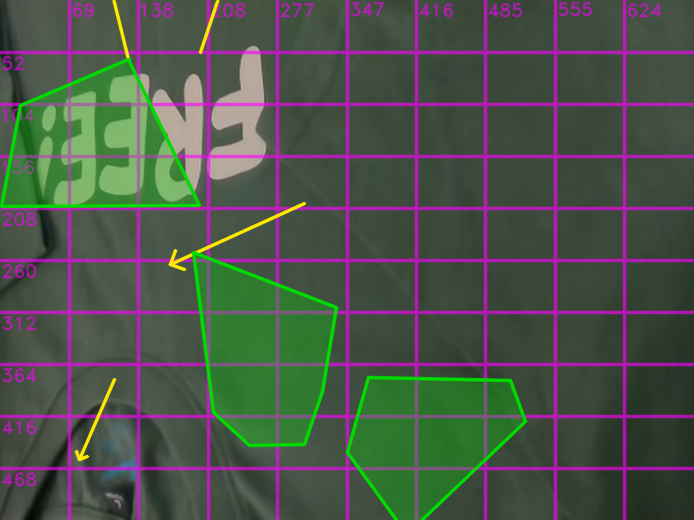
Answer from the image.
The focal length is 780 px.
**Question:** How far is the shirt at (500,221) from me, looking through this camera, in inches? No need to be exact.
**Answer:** About 9 in from the camera.

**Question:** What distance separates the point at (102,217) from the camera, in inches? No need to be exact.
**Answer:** Its depth is about 15 in.

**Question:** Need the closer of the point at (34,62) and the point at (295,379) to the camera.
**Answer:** I'd say the point at (295,379).

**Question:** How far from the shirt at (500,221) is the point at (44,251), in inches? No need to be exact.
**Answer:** Estimated: 11 in.

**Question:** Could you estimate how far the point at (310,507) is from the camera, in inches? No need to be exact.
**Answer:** Estimated at 10 in.

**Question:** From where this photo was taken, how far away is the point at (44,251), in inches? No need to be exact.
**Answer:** Around 16 in.

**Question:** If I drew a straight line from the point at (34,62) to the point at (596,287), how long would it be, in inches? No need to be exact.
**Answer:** roughly 14 in

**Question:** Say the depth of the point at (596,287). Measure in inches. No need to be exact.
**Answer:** Close to 8 in.

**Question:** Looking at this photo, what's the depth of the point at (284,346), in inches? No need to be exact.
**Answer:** Maybe 11 in.

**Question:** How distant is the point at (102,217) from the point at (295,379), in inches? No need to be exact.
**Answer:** The distance is about 6 in.

